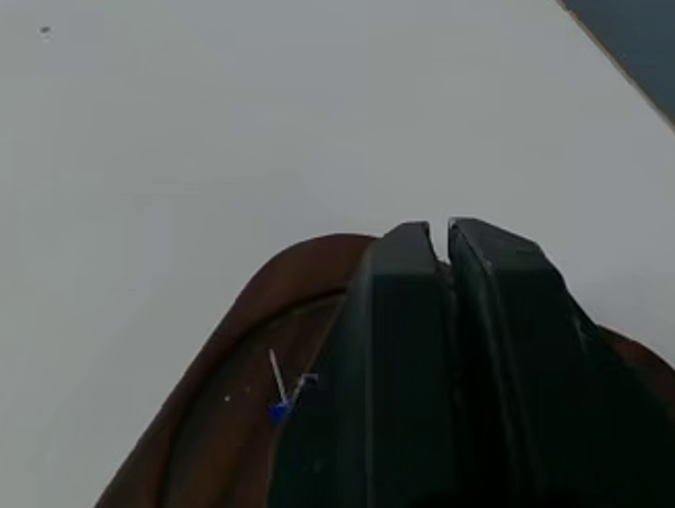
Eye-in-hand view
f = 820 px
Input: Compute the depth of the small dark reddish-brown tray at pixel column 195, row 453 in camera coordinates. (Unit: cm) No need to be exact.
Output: 14
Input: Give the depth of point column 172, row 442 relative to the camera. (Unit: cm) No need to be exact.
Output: 14
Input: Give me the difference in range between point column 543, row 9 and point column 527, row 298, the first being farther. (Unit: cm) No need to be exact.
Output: 17
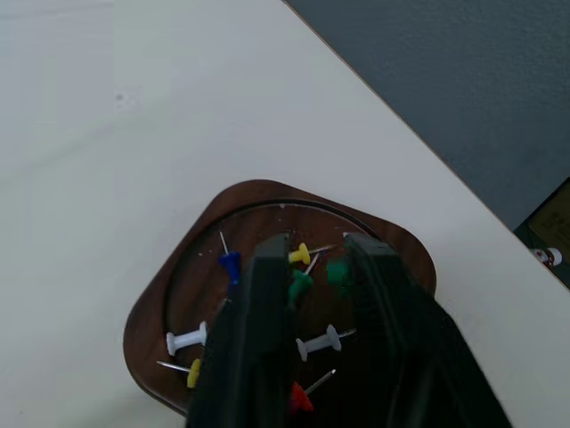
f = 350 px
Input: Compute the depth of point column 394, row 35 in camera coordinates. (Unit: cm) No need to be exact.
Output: 46
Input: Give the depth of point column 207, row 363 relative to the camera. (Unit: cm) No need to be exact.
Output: 6
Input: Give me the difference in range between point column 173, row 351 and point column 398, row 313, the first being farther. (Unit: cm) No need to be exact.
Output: 6
